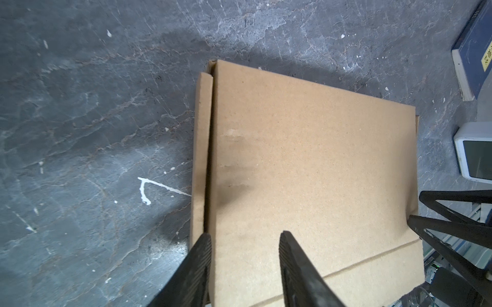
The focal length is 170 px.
Approach-axis distance from fingertips to the cardboard at (x=311, y=158), please.
1. 0.067 m
2. 0.362 m
3. 0.207 m
4. 0.118 m

1

I need to center on the cardboard at (x=311, y=158). Shift left or right?
1. left
2. right

2

Should the arm shift up or down, in the image from its camera, to be aimed at the cardboard at (x=311, y=158)?
1. down
2. up

2

